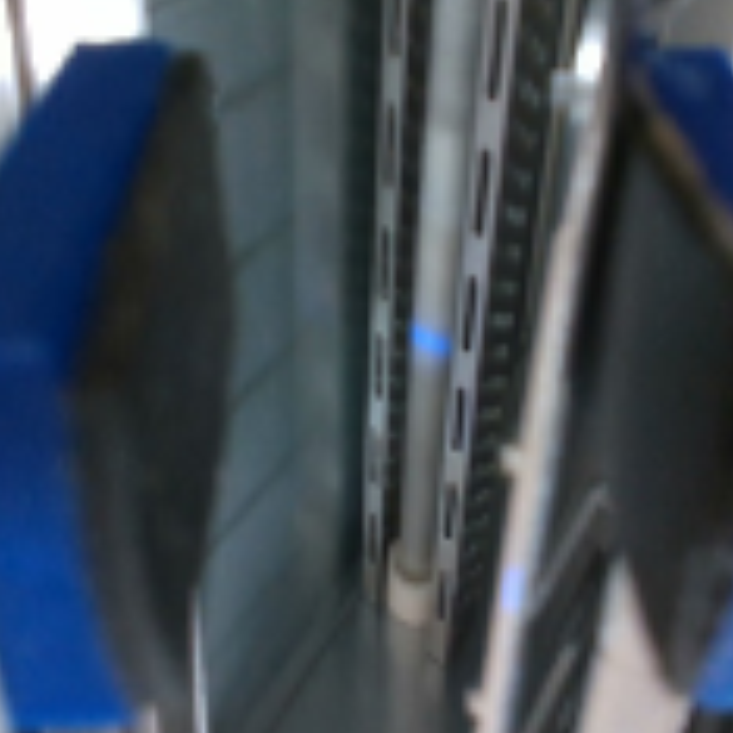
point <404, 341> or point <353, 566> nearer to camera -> Point <404, 341>.
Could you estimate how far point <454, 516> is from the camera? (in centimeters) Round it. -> About 21 centimeters.
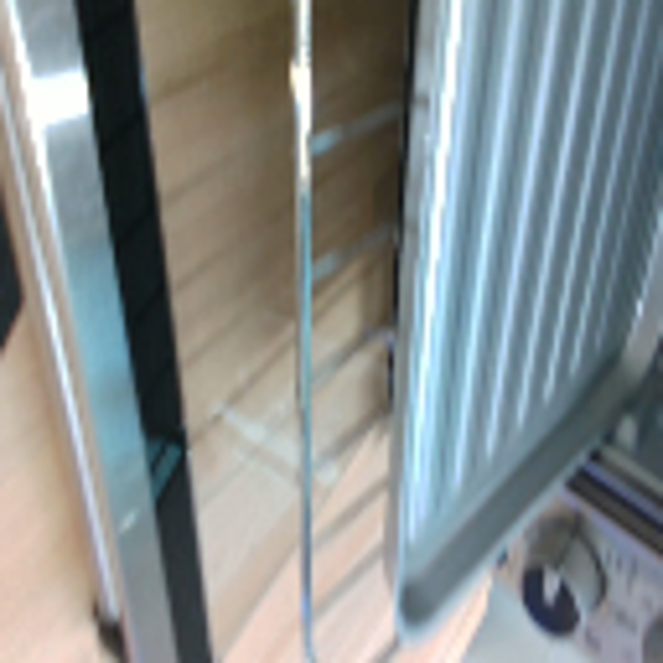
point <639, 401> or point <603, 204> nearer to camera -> Point <603, 204>.
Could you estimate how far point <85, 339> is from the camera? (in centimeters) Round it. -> About 15 centimeters.
